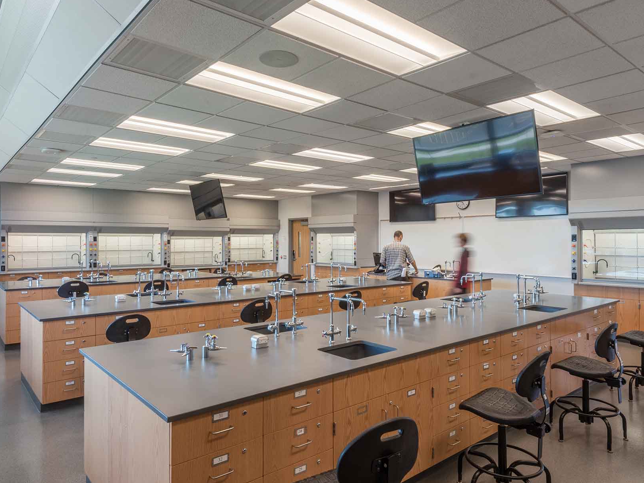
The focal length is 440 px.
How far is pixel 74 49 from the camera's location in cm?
309

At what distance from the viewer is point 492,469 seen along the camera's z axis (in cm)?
281

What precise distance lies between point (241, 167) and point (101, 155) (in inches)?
86.1

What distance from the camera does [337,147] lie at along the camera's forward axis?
6.12m

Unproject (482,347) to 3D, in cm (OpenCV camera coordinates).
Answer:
(122, 81, 333)

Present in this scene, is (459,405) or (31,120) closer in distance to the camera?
(459,405)

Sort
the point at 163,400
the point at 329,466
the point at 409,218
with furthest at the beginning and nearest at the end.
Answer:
the point at 409,218
the point at 329,466
the point at 163,400

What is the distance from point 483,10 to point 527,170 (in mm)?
1717

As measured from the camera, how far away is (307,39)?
294 centimetres

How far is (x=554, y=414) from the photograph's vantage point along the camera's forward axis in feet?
13.3

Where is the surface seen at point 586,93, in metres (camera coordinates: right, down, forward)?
(2.29, -1.27, 3.95)

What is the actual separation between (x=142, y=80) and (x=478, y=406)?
134 inches

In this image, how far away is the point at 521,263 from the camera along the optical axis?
8780 millimetres

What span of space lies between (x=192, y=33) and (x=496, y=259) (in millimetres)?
7903

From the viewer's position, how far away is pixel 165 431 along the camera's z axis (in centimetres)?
172

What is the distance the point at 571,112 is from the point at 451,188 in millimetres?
1453

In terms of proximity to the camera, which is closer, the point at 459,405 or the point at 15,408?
the point at 459,405

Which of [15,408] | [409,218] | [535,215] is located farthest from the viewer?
[409,218]

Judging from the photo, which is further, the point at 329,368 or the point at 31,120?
the point at 31,120

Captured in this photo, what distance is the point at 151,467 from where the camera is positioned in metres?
1.83

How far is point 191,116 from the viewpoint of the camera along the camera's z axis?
15.0 ft

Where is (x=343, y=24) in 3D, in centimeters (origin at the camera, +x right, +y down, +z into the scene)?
(13, -136, 288)

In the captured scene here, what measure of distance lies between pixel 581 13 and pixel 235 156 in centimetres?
487
